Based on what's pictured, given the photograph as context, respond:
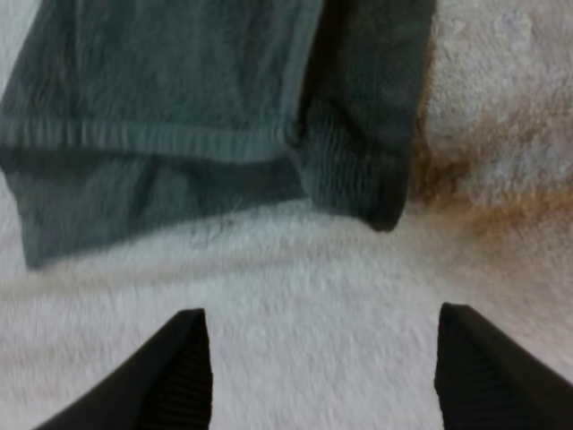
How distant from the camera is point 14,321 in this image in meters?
0.32

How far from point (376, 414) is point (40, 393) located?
0.21 meters

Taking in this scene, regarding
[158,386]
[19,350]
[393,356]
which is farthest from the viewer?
[19,350]

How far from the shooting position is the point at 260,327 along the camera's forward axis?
0.24 metres

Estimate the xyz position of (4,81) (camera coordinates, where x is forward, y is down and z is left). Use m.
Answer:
(0.278, -0.071, 0.146)

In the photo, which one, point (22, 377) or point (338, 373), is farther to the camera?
point (22, 377)

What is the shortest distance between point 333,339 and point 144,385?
157 mm

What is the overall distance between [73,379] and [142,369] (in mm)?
258

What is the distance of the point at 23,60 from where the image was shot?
0.884 feet

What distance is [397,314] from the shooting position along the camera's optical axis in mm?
215

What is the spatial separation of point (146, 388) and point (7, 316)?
0.952ft

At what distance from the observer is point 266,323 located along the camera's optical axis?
0.24 metres

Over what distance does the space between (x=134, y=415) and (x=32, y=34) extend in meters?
0.25

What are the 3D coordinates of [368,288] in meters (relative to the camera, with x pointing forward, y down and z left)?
(0.220, 0.026, -0.030)

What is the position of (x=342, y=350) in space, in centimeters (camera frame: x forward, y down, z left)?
(22.5, 5.2, -2.0)

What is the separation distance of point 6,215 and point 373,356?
219 mm

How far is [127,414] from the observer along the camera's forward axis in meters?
0.07

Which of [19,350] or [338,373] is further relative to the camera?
[19,350]

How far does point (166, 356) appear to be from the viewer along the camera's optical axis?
8.4 centimetres

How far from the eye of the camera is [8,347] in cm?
32.7

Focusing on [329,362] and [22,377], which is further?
[22,377]

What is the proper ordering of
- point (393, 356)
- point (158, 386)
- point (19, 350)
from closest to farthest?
point (158, 386) → point (393, 356) → point (19, 350)

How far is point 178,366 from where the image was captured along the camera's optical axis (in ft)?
0.28
